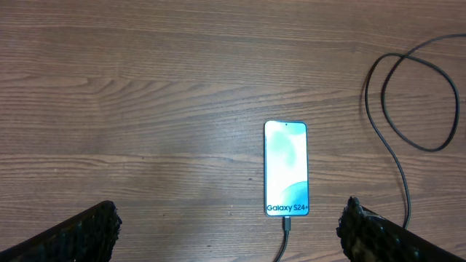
As far as I can tell, the phone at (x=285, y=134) is 40.9 cm from the camera.
